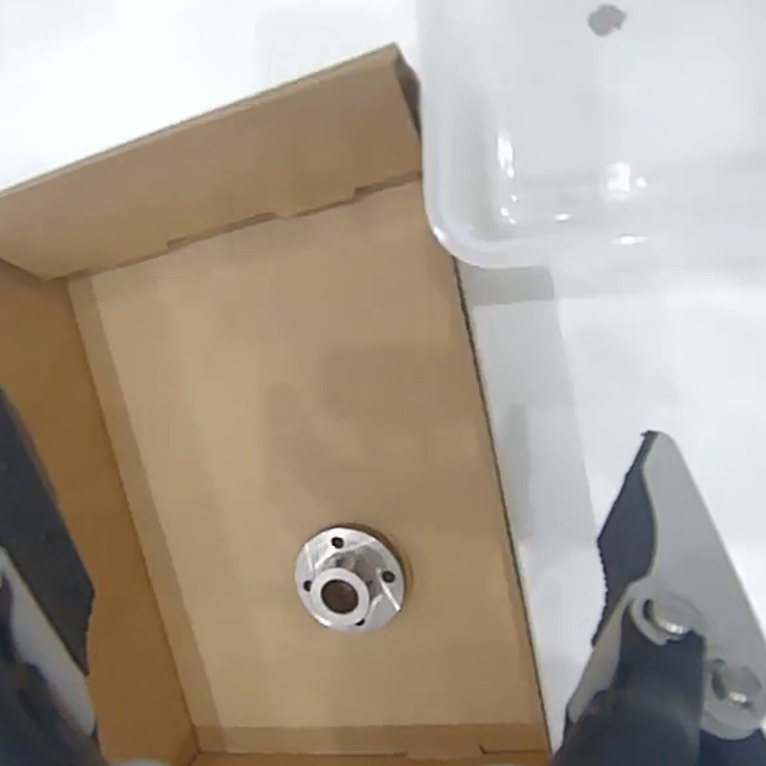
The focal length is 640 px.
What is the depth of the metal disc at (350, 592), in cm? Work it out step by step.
Real span ≈ 4.8 cm
Edges: (350, 527), (350, 631)
Span in pixels = 631 - 527 = 104 px
Depth = focal length × real span / span in pixels = 640 × 4.8 / 104 = 29.5 cm
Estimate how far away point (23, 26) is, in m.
0.311
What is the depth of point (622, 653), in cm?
8.1
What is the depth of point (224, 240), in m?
0.304
